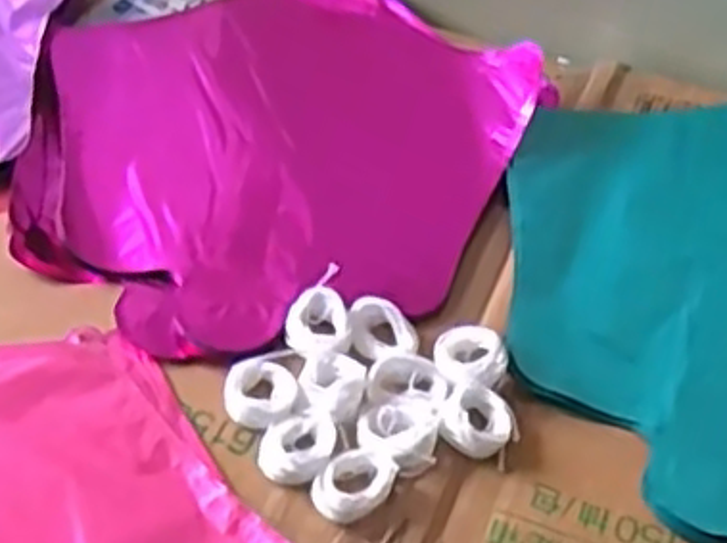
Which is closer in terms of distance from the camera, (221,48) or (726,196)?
(726,196)

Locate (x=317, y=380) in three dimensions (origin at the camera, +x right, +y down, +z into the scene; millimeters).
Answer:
(-17, 41, 409)

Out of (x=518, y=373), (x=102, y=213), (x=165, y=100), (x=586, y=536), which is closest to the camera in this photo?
(x=586, y=536)

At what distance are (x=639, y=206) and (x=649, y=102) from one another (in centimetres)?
8.9

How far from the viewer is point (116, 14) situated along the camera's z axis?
0.607 m

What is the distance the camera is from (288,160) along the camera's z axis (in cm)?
50.9

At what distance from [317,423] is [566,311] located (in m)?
0.115

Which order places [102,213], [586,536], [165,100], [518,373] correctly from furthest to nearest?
[165,100]
[102,213]
[518,373]
[586,536]

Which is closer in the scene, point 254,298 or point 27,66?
point 254,298

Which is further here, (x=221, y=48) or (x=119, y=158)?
(x=221, y=48)

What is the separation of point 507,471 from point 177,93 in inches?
10.25

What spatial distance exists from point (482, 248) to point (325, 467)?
0.451ft

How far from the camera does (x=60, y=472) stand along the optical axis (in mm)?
382

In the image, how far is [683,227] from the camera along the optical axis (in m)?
0.491

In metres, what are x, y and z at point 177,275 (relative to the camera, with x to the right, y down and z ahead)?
(-0.076, 0.002, 0.450)

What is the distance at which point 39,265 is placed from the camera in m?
0.460

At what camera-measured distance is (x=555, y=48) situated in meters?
0.611

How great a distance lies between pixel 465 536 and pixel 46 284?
7.81 inches

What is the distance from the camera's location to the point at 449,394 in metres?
0.406

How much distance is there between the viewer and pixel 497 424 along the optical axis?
401 mm

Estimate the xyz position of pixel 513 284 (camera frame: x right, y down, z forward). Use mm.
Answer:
(61, 6, 459)

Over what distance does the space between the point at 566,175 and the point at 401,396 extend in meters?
0.155

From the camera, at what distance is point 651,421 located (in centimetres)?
40.8
